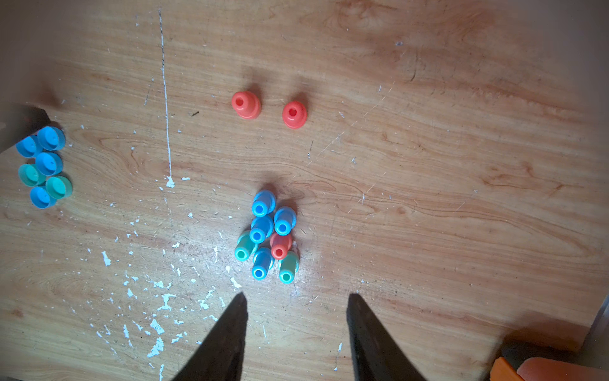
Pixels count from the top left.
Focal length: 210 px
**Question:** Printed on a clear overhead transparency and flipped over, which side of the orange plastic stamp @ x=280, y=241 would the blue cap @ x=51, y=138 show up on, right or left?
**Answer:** right

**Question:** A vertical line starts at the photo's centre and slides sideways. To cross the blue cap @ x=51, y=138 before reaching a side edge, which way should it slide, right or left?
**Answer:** left

